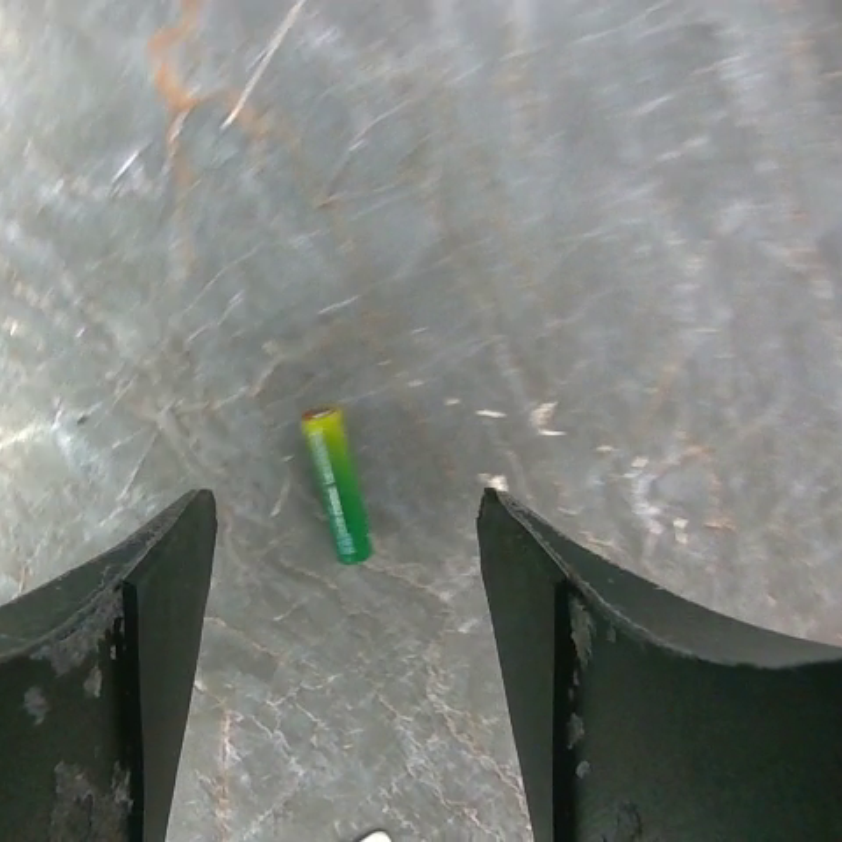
Distance from the fingertips to the green battery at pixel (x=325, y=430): 3 centimetres.
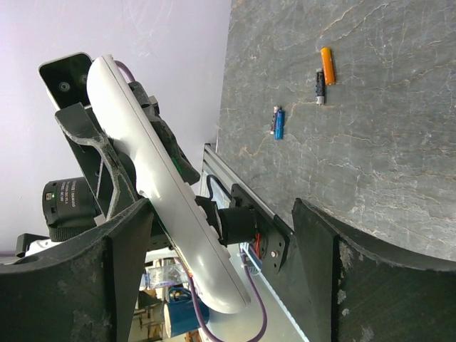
Distance from the fingertips to the blue battery at pixel (x=281, y=114): 29 centimetres.
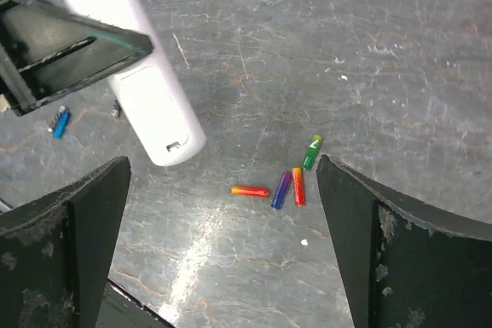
Distance from the fingertips to the orange battery at pixel (x=298, y=172): 25 centimetres.
